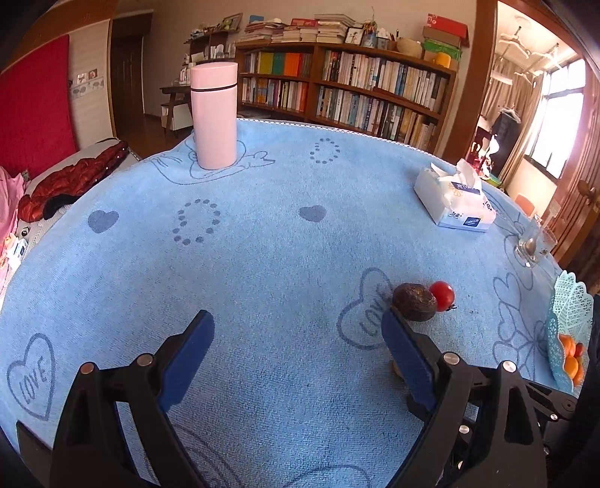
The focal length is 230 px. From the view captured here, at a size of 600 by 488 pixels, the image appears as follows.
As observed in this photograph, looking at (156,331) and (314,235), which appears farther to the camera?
(314,235)

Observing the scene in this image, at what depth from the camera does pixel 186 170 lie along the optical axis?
29.3 cm

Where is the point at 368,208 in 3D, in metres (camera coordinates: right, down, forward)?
(0.088, -0.048, 0.277)

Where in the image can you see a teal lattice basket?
(567, 311)

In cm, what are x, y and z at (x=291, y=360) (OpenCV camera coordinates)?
(-0.4, 7.8, 14.7)

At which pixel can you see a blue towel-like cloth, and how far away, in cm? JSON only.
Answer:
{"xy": [262, 244], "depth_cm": 21.4}

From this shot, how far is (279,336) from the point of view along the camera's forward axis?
0.521 feet

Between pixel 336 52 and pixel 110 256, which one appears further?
pixel 336 52

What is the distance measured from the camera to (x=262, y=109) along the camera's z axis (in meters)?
1.597

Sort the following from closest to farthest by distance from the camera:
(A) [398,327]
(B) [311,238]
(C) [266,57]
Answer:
(A) [398,327] < (B) [311,238] < (C) [266,57]

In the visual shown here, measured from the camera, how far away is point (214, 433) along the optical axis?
0.339ft

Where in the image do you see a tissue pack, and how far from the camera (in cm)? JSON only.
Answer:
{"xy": [455, 205], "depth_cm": 25.4}

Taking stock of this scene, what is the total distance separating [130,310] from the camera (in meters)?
0.139

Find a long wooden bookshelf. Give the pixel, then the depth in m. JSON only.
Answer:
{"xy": [348, 94], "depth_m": 1.131}

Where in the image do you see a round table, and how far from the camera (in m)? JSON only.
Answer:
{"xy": [262, 262], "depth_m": 0.201}

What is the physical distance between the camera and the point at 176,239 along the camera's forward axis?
0.196 meters

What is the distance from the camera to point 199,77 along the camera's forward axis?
0.207m

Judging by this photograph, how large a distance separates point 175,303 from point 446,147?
1470 mm

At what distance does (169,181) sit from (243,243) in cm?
14.8

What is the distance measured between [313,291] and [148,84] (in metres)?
5.202

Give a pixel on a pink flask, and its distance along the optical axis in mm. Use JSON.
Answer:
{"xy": [214, 114], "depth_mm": 254}

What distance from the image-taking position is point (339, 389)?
0.444ft
